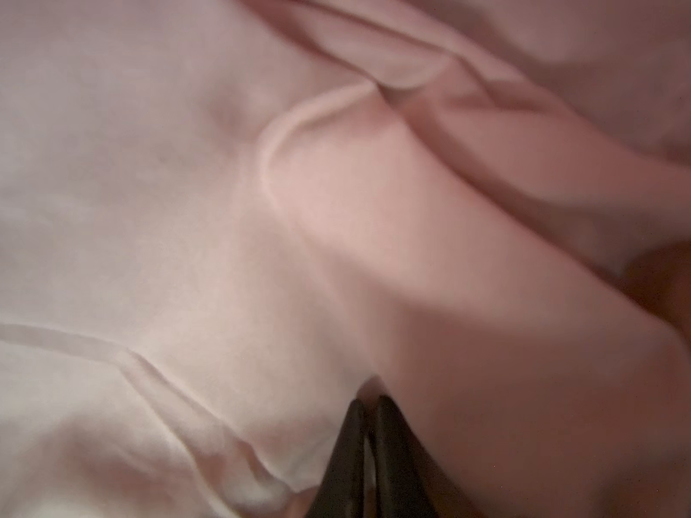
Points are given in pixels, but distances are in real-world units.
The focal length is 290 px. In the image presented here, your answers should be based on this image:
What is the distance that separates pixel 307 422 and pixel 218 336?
3.8cm

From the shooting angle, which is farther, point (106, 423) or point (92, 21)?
point (106, 423)

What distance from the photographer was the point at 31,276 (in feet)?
0.295

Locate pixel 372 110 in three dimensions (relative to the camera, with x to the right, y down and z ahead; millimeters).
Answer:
(7, -36, 73)

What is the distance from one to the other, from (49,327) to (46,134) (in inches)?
2.06

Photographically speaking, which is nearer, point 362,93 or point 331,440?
point 362,93

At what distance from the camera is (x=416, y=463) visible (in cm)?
8.7

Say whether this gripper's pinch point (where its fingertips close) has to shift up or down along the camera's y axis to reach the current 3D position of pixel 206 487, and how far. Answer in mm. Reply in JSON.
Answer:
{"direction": "down", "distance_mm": 21}

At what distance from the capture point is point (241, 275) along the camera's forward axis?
85 mm

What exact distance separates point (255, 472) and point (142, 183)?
90 mm

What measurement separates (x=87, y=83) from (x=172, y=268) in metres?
0.049

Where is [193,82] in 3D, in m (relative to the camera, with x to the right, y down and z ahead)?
(-0.039, -0.042, 0.076)

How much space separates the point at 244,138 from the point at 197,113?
0.014 metres

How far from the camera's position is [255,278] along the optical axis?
0.085 meters

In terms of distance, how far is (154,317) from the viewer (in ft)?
0.290

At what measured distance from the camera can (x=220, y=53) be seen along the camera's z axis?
74 millimetres

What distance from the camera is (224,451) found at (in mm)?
99

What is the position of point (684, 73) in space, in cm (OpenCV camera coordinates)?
(9.0, -4.6, 6.9)

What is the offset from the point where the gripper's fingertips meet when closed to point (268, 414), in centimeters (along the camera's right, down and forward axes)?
(-3.0, -0.2, 0.1)

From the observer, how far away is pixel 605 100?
7.6 centimetres

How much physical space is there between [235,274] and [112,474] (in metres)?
0.078

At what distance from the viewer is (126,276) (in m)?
0.086

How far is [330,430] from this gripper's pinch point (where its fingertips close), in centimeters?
1.1

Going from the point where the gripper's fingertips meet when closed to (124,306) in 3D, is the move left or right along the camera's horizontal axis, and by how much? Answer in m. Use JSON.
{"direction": "left", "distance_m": 0.069}

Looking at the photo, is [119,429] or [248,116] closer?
[248,116]
